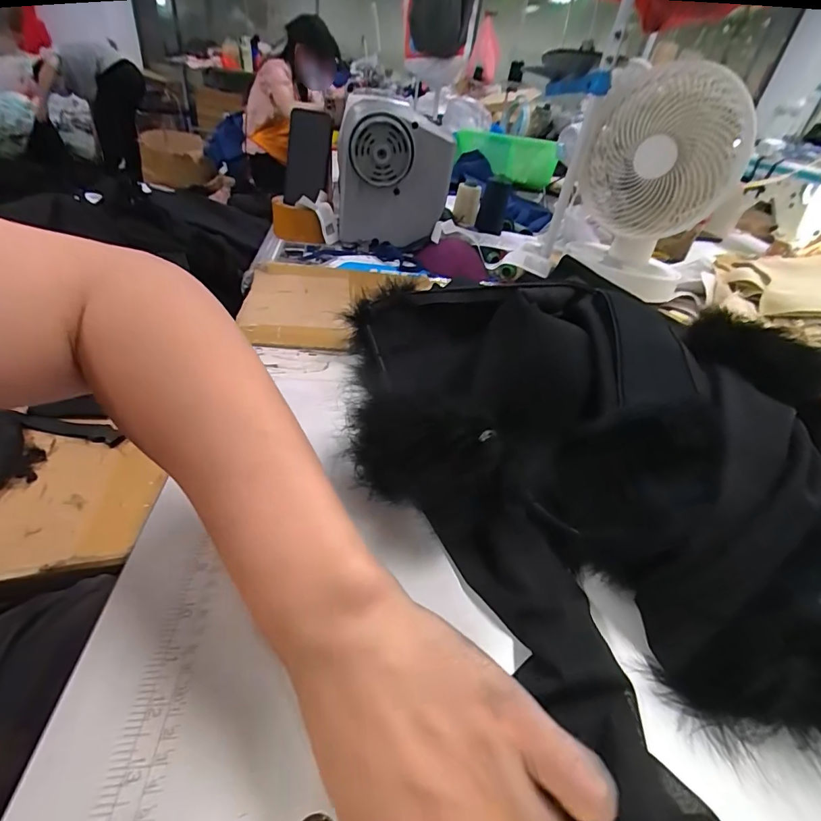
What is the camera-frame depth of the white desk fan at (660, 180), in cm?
69.2
